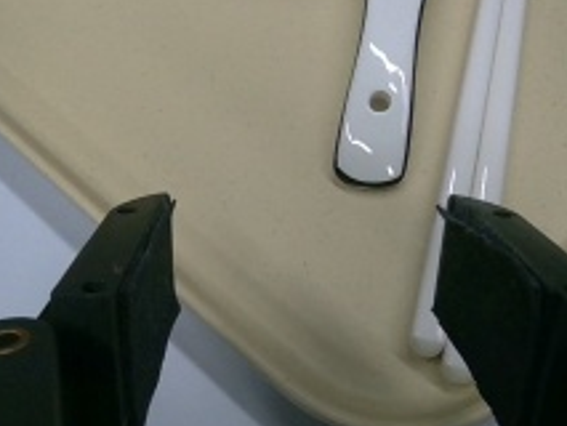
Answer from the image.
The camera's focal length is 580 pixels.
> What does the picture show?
Two black gripper fingers are over a beige tray holding a white handle with a dark edge and a pair of white sticks.
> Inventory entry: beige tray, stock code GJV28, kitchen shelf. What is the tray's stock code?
The tray's stock code is GJV28.
> Which one's nearer, the spot at (153, 280) or the spoon handle at (387, 86)?
the spot at (153, 280)
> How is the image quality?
The image is a little soft and low in resolution, with bright reflections on the glossy white handle.
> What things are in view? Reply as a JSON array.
["beige tray", "white handle with dark edge and a hole", "two white sticks resembling chopsticks", "two black gripper fingers"]
> Would you say the tray at (227, 166) or the spot at (467, 294) is farther from the camera?
the tray at (227, 166)
